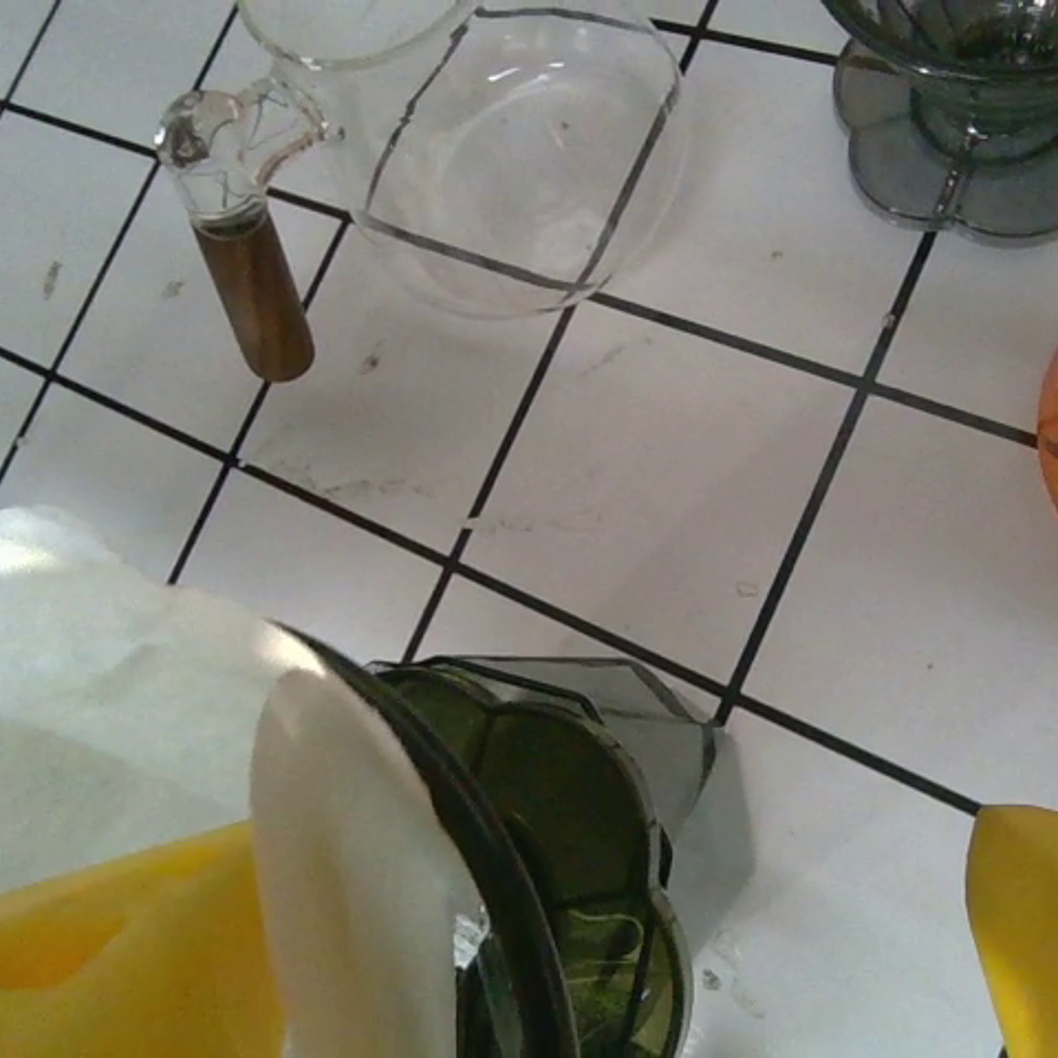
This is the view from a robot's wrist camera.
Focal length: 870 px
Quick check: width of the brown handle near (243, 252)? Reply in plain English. The brown handle near (243, 252): about 2.0 cm.
